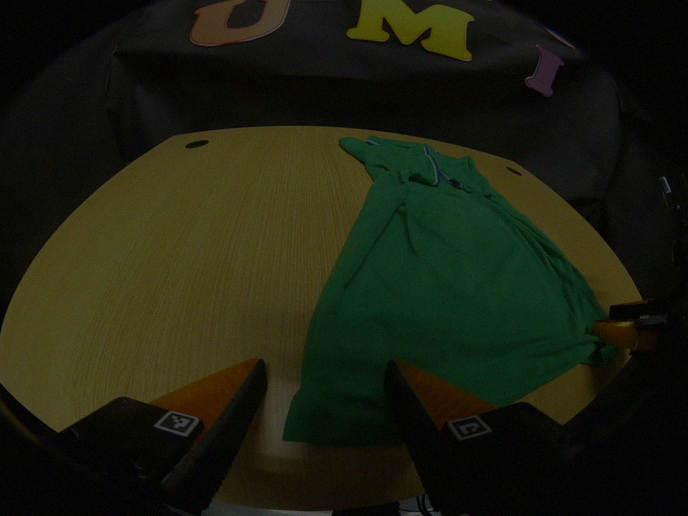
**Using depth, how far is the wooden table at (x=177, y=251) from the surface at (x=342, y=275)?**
Approximately 16.2 cm.

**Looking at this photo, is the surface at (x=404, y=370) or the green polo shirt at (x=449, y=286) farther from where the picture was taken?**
The green polo shirt at (x=449, y=286).

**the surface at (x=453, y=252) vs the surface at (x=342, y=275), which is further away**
The surface at (x=453, y=252).

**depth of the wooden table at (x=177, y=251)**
Approximately 18.1 cm.

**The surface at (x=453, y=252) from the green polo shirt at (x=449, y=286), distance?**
Approximately 4.6 cm.

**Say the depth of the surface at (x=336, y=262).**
Approximately 19.1 cm.

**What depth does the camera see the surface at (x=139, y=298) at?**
Approximately 14.1 cm.

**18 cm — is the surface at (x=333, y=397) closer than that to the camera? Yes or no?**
Yes.

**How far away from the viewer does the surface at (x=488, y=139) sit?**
Approximately 54.8 cm.

